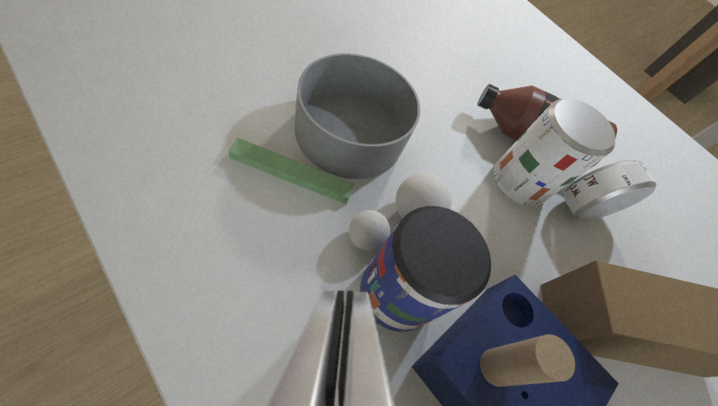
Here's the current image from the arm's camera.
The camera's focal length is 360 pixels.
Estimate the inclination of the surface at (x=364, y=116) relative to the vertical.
approximately 90°
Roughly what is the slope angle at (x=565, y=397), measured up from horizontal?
approximately 0°
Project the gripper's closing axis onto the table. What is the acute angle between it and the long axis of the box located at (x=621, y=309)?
approximately 6°
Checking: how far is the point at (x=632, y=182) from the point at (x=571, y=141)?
approximately 9.5 centimeters
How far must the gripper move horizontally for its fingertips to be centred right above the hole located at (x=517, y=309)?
approximately 18.6 centimeters
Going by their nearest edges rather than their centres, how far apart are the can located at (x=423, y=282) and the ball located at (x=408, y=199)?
approximately 2.7 centimeters
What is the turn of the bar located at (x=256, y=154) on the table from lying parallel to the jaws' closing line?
approximately 16°
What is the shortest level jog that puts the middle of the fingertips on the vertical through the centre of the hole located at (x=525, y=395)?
approximately 17.2 centimeters
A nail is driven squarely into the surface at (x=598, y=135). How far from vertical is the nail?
approximately 0°
